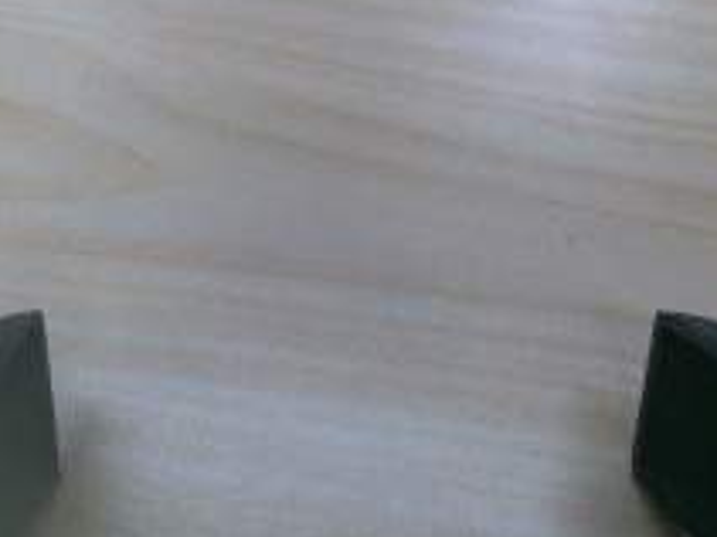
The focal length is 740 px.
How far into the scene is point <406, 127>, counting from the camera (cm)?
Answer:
approx. 13.5 centimeters
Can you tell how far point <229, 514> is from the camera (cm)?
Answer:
approx. 9.8 centimeters
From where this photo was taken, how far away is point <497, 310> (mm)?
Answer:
approx. 118 millimeters
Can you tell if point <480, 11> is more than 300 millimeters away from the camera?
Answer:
no
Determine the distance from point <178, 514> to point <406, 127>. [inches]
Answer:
approx. 3.0 inches
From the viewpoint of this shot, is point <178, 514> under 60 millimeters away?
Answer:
no
